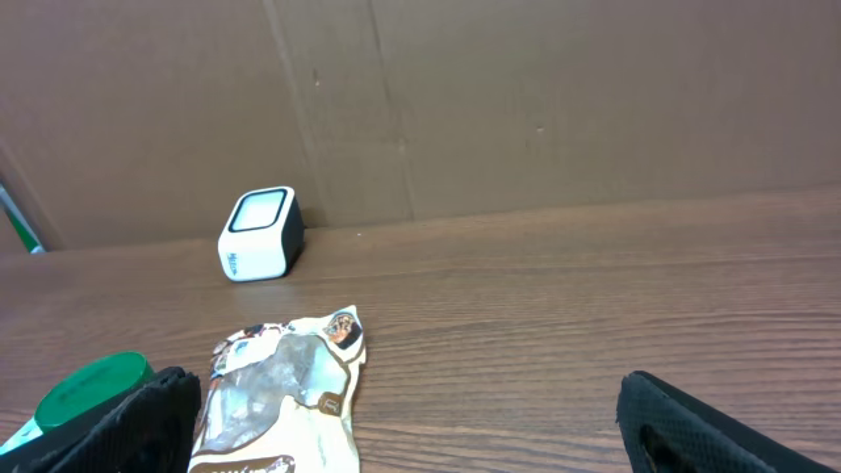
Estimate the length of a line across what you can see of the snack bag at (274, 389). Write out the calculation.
Actual size ≈ 12.6 cm
Edge pixels: (209, 389), (354, 389)
Apparent size = 354 - 209 = 145 px
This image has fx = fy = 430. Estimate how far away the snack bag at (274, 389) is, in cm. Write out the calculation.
Distance = focal length × actual size / apparent size = 430 × 12.6 / 145 = 37.4 cm
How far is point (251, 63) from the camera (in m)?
0.60
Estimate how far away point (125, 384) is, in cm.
27.9
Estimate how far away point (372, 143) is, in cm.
62.4
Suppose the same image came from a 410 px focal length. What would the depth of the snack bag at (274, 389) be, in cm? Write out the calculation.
Distance = focal length × actual size / apparent size = 410 × 12.6 / 145 = 35.6 cm
